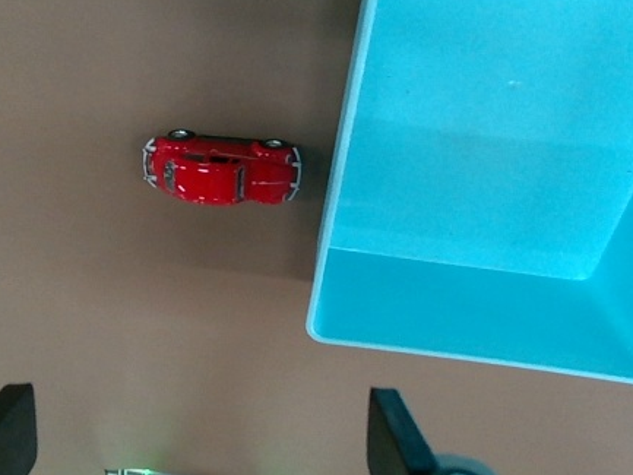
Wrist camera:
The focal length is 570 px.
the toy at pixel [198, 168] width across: 2in
